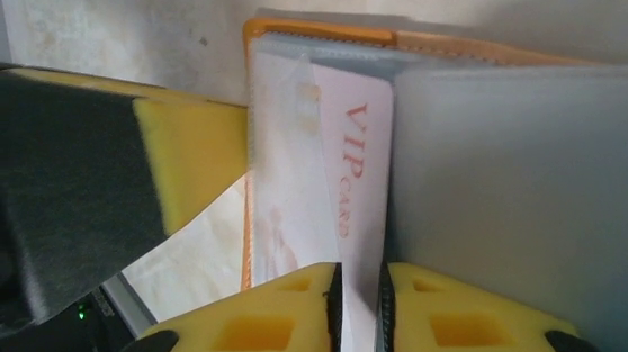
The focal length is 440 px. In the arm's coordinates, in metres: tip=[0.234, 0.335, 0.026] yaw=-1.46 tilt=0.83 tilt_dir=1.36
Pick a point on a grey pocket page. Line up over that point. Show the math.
Grey pocket page: pixel (552, 202)
Spot straight below the gripper: (381, 274)
Gap right in the picture ≈ 0.033 m
Gap up in the picture ≈ 0.026 m
Picture right, in the arm's axes = (cos(yaw), sin(yaw)) = (cos(-1.46), sin(-1.46)) = (0.111, -0.994)
Picture up, in the arm's axes = (-sin(yaw), cos(yaw)) = (0.994, 0.111)
Move = gap right · picture right + gap up · picture up = 0.033 · (0.111, -0.994) + 0.026 · (0.994, 0.111) = (0.030, -0.030) m
New position = tip + move = (0.234, 0.335) + (0.030, -0.030) = (0.264, 0.305) m
Distance to move = √(0.030² + (-0.030)²) = 0.042 m
Lined up before the move (within 0.02 m)? 0.042 ≥ 0.02, so no
